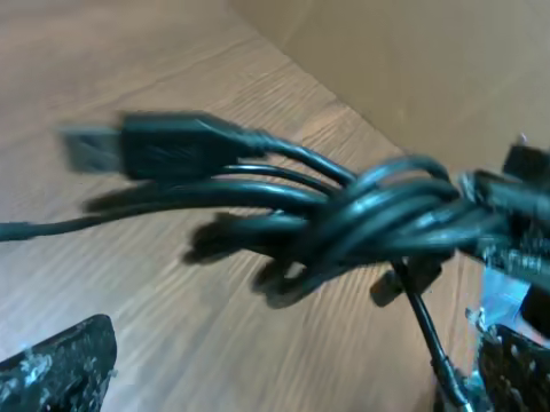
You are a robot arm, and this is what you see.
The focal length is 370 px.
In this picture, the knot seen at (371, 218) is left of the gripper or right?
Easy: right.
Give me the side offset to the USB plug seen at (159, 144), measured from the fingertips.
Just about 3.5 cm left.
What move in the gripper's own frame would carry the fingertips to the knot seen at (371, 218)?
You'd move 1.9 cm right, 2.5 cm up and 1.9 cm forward.
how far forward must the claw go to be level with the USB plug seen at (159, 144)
About 2.0 cm.
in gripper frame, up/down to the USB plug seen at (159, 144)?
Nudge it 4.5 cm up.
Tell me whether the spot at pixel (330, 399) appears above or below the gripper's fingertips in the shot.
In the shot, the spot at pixel (330, 399) is below the gripper's fingertips.
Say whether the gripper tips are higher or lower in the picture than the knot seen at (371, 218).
The gripper tips are lower in the picture.
